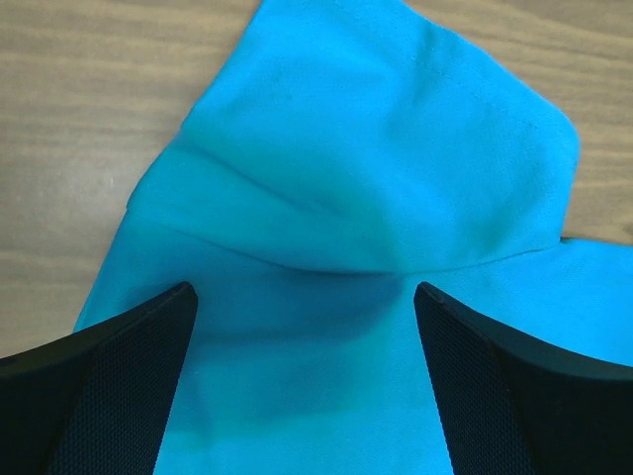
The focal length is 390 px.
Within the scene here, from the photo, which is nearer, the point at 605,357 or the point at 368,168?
the point at 368,168

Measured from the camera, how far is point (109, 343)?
0.292 feet

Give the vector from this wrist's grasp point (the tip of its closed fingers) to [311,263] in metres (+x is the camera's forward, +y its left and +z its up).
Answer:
(0.008, -0.003, 0.010)

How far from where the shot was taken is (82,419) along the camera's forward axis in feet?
0.260

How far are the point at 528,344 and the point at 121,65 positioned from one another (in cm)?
15.4

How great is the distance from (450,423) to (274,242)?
0.087m

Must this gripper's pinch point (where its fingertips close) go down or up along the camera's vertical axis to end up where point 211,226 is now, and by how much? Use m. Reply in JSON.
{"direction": "up", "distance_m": 0.025}

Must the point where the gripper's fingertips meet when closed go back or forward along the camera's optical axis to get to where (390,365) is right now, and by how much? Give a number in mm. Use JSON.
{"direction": "forward", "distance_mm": 22}

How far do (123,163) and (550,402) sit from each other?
146mm

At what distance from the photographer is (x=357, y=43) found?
0.487 feet

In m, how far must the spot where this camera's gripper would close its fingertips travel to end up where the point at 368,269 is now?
0.031

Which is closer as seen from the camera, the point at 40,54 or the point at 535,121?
the point at 40,54

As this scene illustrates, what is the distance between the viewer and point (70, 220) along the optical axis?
0.464 ft

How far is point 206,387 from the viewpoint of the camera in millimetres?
157

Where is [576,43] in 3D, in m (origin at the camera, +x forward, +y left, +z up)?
(0.170, -0.114, 0.088)

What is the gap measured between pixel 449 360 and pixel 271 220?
0.081 m

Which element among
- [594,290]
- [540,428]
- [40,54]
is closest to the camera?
[540,428]

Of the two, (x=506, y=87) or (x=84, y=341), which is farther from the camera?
(x=506, y=87)

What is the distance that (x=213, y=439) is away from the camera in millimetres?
161

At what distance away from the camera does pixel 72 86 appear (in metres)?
0.135

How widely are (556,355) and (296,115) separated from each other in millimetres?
113

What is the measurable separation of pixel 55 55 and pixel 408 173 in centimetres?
13.6

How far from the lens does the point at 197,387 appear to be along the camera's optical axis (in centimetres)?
15.6

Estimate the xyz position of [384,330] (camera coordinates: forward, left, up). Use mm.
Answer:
(168, -28, -38)

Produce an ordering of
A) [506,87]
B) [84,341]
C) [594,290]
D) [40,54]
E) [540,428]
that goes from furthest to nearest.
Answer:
[594,290]
[506,87]
[40,54]
[84,341]
[540,428]

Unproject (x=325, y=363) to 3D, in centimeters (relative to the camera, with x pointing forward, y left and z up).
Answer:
(16.6, -0.3, -5.2)

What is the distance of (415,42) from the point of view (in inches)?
6.03
